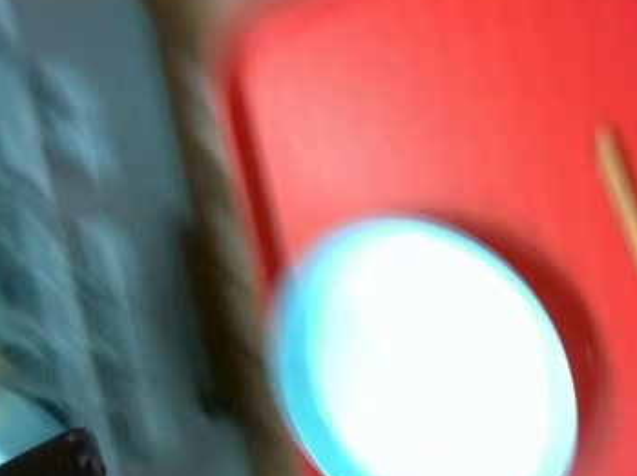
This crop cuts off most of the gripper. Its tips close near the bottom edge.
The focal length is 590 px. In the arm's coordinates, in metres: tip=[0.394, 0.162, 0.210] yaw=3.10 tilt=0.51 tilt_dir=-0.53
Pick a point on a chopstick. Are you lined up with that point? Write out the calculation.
Chopstick: pixel (612, 165)
Where the gripper would land: (588, 237)
Gap right in the image ≈ 0.010 m
Gap up in the image ≈ 0.035 m
Image right, in the arm's axes = (cos(yaw), sin(yaw)) = (cos(3.10), sin(3.10)) = (-0.999, 0.042)
Image up, in the arm's axes = (-sin(yaw), cos(yaw)) = (-0.042, -0.999)
Move = gap right · image right + gap up · image up = 0.010 · (-0.999, 0.042) + 0.035 · (-0.042, -0.999) = (-0.011, -0.035) m
Goal = tip + move = (0.394, 0.162) + (-0.011, -0.035) = (0.383, 0.127) m
Length of the move = √((-0.011)² + (-0.035)²) = 0.037 m
Lined up (within 0.02 m)? 0.037 ≥ 0.02, so no
